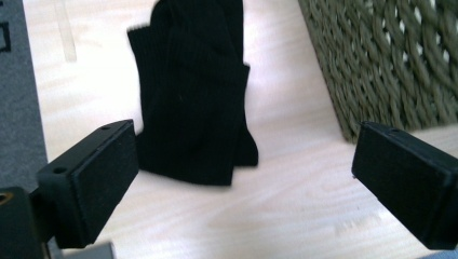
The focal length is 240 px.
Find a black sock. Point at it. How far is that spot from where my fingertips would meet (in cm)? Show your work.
Where the fingertips would meet: pixel (250, 133), depth ≈ 11.2 cm
Black sock: pixel (192, 92), depth ≈ 19.8 cm
Ahead = object depth - fingertip depth = 19.8 - 11.2 = 8.6 cm
Right of the fingertips ≈ -4.0 cm
Down from the fingertips ≈ -3.4 cm
Total distance = sqrt(ahead^2 + right^2 + down^2) = sqrt(8.6^2 + (-4.0)^2 + (-3.4)^2) = 10.1 cm
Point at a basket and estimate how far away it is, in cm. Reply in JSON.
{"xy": [378, 59], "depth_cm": 14.2}
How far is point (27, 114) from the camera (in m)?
0.836
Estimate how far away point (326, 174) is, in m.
0.193
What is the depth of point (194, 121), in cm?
19.5
